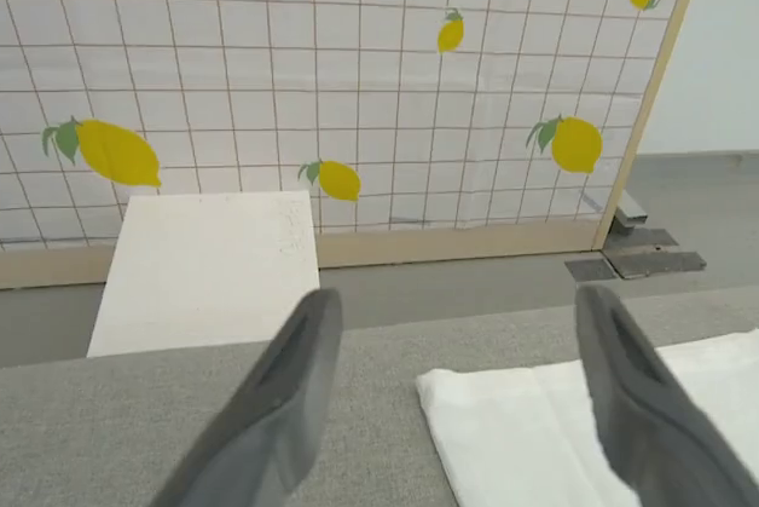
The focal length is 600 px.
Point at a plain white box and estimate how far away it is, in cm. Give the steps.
Location: (207, 269)
Opposite edges: (108, 276), (316, 257)
Span in pixels = sqrt((316 - 108)**2 + (276 - 257)**2) = 209 px
Physical span ~ 22.6 cm
Depth = focal length * physical span / span in pixels = 600 * 22.6 / 209 = 64.9 cm
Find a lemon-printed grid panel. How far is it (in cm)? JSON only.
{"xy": [25, 34], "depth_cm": 59.8}
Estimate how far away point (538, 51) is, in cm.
74.3
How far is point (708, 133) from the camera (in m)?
1.11
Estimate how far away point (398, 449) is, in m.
0.27
